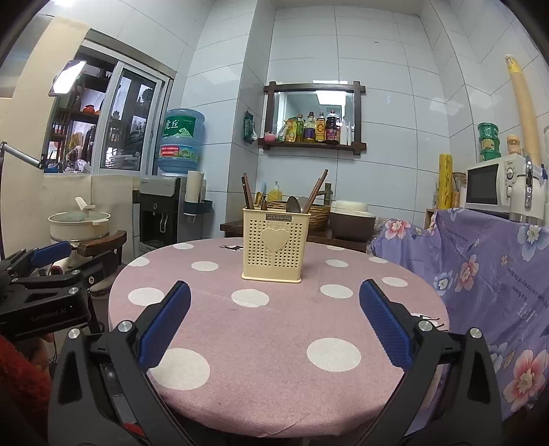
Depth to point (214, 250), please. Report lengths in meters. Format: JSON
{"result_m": 0.647}
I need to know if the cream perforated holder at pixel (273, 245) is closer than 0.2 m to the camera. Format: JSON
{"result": false}
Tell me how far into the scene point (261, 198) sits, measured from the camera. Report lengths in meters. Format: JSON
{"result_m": 1.498}
